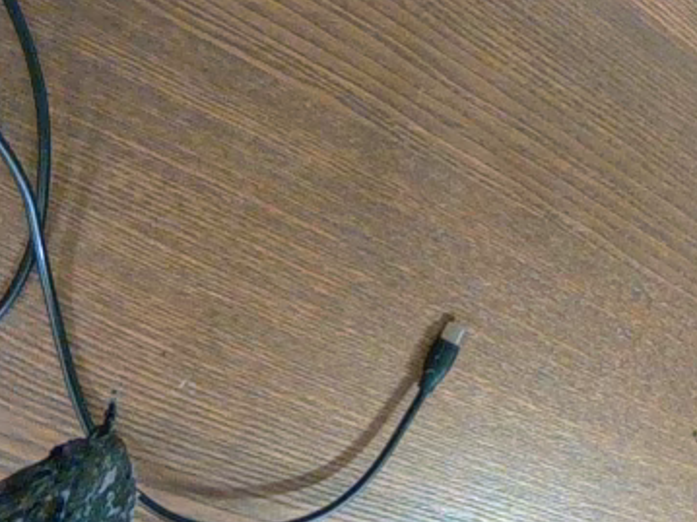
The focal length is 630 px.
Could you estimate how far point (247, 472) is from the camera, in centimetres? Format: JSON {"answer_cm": 24.2}
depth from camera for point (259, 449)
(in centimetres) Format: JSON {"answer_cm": 24.2}
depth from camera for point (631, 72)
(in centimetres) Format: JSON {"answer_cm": 26.5}
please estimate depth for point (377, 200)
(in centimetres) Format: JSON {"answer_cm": 24.6}
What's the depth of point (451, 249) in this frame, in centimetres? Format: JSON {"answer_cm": 25.3}
